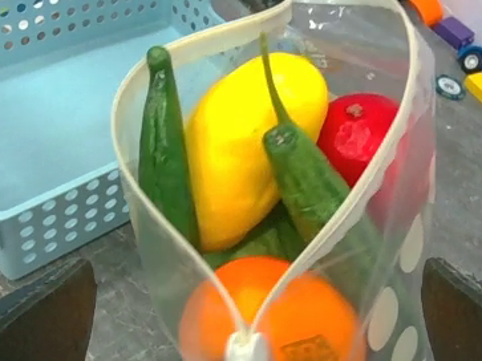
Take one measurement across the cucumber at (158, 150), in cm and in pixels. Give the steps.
True span ≈ 2.0 cm
Edges: (139, 153), (185, 146)
Span in the image = sqrt((185 - 139)^2 + (153 - 146)^2) = 47 px
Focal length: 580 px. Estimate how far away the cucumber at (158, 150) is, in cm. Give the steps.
Depth = focal length * true span / span in the image = 580 * 2.0 / 47 = 24.7 cm
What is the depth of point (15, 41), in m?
0.480
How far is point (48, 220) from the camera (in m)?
0.345
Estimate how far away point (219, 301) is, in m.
0.214
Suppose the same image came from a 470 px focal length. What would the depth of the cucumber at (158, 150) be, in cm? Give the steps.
Depth = focal length * true span / span in the image = 470 * 2.0 / 47 = 20.0 cm
